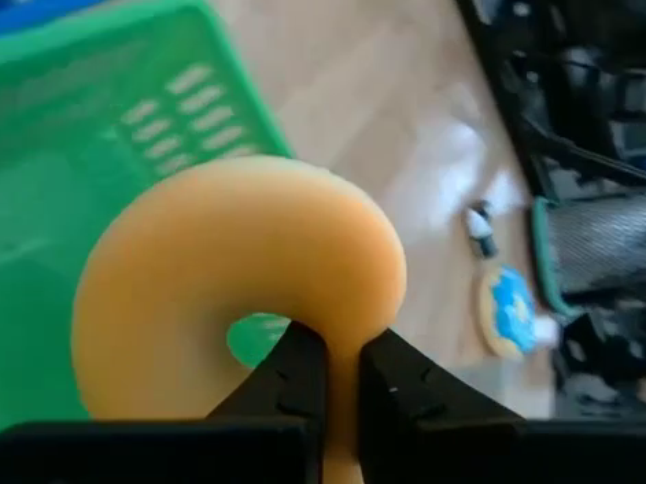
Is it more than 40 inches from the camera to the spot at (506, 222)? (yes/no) no
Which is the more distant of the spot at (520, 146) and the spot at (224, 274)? the spot at (520, 146)
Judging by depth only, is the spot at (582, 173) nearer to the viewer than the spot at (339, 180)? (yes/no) no
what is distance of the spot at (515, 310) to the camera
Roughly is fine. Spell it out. sixteen inches
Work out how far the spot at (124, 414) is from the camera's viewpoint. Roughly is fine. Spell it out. three inches
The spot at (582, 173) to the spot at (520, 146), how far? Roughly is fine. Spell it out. four inches
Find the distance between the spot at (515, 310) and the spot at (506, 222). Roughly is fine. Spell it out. seven inches
